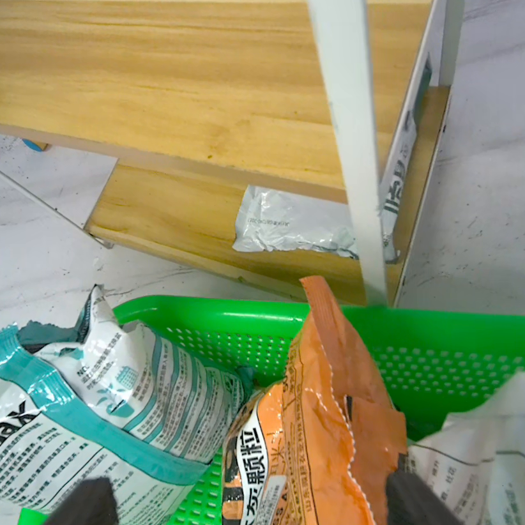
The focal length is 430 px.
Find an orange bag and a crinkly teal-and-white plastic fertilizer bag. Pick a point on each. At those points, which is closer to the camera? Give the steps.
Orange bag: pixel (316, 444), depth: about 18.0 cm
Crinkly teal-and-white plastic fertilizer bag: pixel (39, 410), depth: about 20.1 cm
Depths: 18.0 < 20.1
Closer to the camera: orange bag
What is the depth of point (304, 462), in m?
0.180
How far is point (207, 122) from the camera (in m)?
0.187
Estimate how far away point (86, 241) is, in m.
0.460
